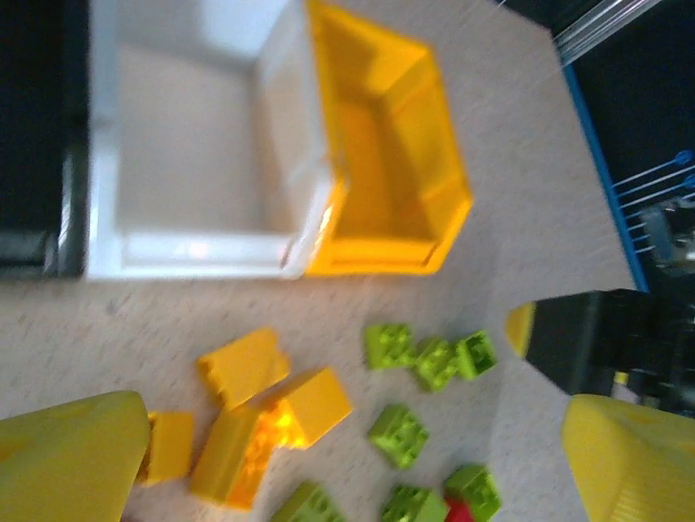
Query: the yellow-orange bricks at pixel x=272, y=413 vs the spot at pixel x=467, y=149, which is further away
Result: the spot at pixel x=467, y=149
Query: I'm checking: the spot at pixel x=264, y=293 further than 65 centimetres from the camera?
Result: no
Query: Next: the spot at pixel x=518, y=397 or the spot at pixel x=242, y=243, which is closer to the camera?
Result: the spot at pixel x=242, y=243
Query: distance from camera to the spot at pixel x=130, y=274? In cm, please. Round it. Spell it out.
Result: twenty-two centimetres
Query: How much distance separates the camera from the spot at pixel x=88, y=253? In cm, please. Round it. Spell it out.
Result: twenty centimetres
